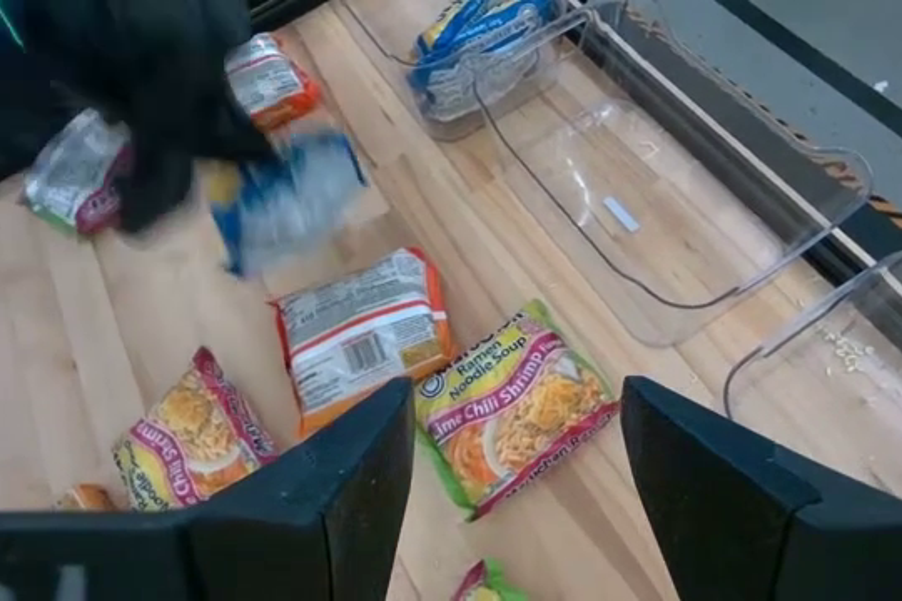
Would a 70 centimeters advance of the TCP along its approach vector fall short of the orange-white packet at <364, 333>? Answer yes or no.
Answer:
no
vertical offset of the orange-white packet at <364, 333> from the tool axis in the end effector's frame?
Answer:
down 11.0 centimeters
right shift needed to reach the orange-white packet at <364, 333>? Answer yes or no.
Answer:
no
